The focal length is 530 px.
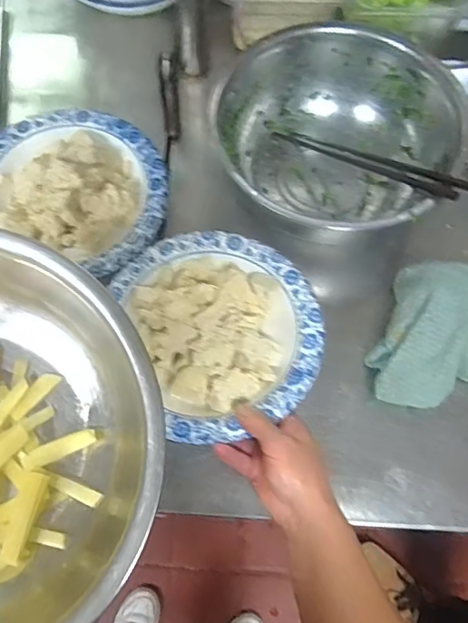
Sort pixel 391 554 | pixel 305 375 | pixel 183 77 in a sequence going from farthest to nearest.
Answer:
pixel 391 554
pixel 183 77
pixel 305 375

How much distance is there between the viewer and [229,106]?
58.3 centimetres

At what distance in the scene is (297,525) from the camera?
0.407 meters

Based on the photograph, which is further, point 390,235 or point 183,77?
point 183,77

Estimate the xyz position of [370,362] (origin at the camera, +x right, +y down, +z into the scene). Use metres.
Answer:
(0.135, 0.051, 0.529)

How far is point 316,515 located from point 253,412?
94mm

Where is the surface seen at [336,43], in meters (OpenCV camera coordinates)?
(0.114, -0.298, 0.602)

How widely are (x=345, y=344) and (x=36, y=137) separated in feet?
1.341

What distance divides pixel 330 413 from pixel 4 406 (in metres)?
0.311

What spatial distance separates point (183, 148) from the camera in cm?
66.5

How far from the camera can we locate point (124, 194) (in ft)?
1.826

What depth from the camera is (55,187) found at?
1.769 feet

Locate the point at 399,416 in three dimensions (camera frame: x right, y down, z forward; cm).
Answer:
(16.4, 10.5, 53.0)

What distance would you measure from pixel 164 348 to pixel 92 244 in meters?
0.144

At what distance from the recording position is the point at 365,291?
0.616 metres

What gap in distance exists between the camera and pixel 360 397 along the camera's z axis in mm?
529

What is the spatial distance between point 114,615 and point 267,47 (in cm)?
110.3

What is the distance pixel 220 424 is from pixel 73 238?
0.810ft

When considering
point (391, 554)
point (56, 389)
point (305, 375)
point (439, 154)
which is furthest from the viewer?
point (391, 554)

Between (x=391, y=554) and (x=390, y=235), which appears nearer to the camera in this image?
(x=390, y=235)

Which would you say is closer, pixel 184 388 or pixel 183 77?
pixel 184 388

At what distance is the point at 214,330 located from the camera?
484 millimetres

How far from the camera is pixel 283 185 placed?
630mm
